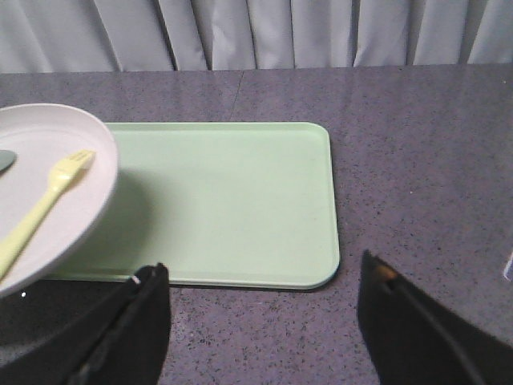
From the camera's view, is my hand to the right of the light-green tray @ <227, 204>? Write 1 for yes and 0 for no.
1
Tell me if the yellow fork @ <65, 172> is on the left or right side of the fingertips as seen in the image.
Left.
